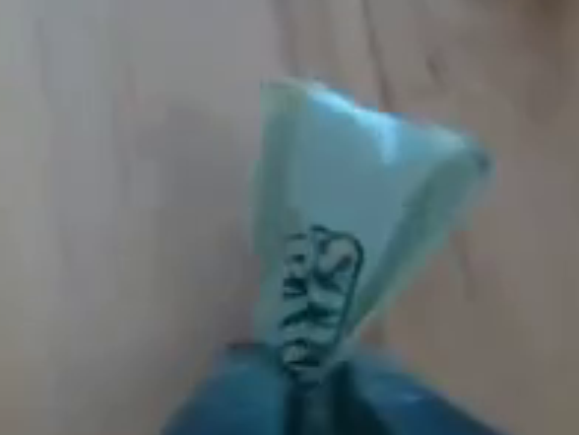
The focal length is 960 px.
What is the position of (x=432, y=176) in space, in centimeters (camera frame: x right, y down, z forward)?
(1.4, -0.4, 9.6)

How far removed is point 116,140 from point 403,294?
0.035 meters

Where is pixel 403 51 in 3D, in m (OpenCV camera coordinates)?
(0.012, -0.018, 0.105)

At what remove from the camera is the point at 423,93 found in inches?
4.11

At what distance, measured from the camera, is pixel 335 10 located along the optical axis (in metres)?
0.106

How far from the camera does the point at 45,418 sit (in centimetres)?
10.3

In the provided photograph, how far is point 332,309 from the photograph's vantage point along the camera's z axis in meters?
0.098

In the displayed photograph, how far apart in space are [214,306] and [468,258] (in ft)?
0.090

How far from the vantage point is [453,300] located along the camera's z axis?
0.102 m

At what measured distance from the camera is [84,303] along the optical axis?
0.342ft

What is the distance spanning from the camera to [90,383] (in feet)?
0.340

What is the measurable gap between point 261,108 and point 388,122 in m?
0.015

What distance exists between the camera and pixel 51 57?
10.7 centimetres

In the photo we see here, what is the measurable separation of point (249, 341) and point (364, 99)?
29 millimetres

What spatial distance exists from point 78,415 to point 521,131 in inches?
2.22

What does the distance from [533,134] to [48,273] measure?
0.054m

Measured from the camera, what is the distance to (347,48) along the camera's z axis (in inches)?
4.14

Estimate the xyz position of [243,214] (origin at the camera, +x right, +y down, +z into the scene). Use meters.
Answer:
(-0.005, 0.000, 0.104)
